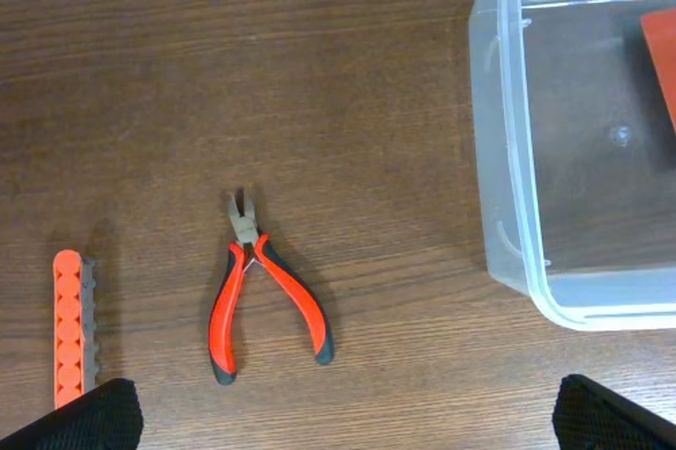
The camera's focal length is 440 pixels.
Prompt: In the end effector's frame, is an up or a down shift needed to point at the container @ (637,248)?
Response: You'd move down.

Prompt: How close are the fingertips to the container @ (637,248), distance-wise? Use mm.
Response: I estimate 238 mm.

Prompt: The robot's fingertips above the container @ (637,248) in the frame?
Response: No.

